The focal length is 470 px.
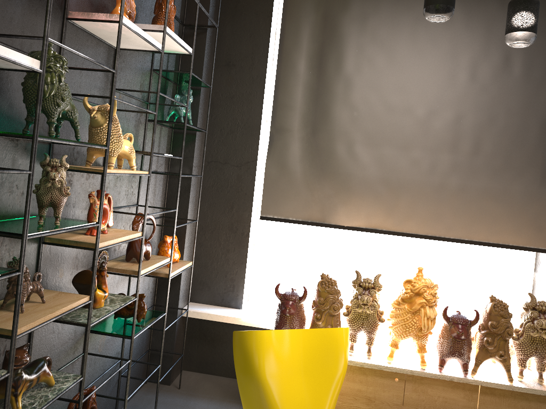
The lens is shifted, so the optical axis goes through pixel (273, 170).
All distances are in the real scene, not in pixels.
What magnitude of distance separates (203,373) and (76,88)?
2.62 meters

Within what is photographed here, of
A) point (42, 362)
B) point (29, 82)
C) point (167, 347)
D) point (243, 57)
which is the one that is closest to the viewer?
point (29, 82)

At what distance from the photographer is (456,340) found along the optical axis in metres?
2.93

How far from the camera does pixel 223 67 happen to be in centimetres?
387

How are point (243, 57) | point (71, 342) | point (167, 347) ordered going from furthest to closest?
point (243, 57) > point (167, 347) > point (71, 342)

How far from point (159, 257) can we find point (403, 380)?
1.76 m

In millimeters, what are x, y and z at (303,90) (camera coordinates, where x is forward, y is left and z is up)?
(3786, -242, 644)

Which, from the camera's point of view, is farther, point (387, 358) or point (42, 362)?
point (387, 358)

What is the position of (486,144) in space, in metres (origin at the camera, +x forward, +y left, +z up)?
(3.58, -1.62, 0.20)

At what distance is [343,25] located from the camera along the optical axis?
3.72 metres

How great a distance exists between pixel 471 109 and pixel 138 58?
2453 mm

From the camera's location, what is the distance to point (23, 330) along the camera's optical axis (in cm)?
162

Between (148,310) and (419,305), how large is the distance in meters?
1.72

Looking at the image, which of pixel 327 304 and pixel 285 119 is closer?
pixel 327 304

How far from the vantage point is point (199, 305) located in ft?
12.4

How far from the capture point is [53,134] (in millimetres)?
1753

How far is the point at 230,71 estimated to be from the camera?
3.86 m

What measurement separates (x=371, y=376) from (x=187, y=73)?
7.61ft

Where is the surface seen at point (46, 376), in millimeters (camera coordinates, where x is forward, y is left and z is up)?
(1891, 907, -826)

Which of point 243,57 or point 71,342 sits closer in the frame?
point 71,342

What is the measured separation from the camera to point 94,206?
2.25m

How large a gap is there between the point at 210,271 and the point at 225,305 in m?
0.30

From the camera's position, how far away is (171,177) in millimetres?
3604
